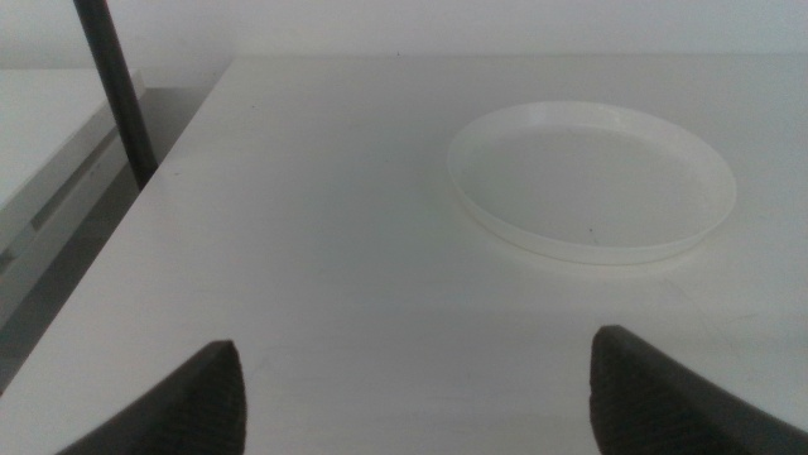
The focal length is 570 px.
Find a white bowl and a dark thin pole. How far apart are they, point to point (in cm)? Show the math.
White bowl: pixel (587, 181), depth ≈ 39.7 cm
Dark thin pole: pixel (130, 133), depth ≈ 40.4 cm
Difference in the image plane ≈ 32.1 cm
Depth difference = 40.4 - 39.7 = 0.7 cm
Total distance = √(difference in the image plane² + depth difference²) = √(32.1² + 0.7²) = 32.1 cm
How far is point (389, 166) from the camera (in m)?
0.421
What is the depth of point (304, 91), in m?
0.530
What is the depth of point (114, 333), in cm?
29.8
